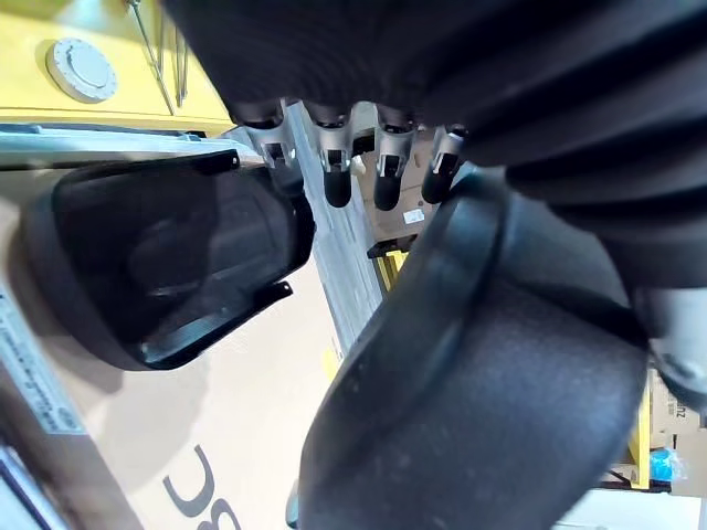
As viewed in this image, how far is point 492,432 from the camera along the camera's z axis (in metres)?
0.072

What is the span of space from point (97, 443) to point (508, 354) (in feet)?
0.742

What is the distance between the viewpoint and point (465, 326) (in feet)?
0.252

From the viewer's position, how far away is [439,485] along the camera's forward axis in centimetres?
7.3

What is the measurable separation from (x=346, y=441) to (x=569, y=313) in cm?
5.9

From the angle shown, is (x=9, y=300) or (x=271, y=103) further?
(x=9, y=300)

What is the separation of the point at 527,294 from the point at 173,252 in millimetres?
211

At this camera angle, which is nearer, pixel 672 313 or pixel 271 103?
pixel 672 313

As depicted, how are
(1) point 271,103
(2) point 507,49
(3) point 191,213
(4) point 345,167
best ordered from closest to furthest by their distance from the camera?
(2) point 507,49 → (1) point 271,103 → (4) point 345,167 → (3) point 191,213

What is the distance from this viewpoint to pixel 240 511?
0.902 feet

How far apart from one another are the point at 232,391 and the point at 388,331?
0.235m

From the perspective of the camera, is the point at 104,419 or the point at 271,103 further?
the point at 104,419

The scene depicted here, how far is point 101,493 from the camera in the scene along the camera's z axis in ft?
0.655

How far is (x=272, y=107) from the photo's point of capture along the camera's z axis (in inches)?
3.84

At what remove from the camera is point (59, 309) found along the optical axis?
17.9 centimetres

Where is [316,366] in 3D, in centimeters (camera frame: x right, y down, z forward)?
(-5.3, 9.6, 41.1)

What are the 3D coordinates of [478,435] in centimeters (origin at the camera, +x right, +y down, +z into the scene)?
(2.5, 3.1, 7.2)

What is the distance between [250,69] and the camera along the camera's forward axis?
6.7cm

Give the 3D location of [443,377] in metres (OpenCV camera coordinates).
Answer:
(0.018, 0.020, 0.075)

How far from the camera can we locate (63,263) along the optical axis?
17.1 centimetres

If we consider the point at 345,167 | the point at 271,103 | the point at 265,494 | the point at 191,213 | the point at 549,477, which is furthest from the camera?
the point at 265,494

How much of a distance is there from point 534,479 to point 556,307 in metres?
0.036

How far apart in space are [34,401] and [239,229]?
0.155 m
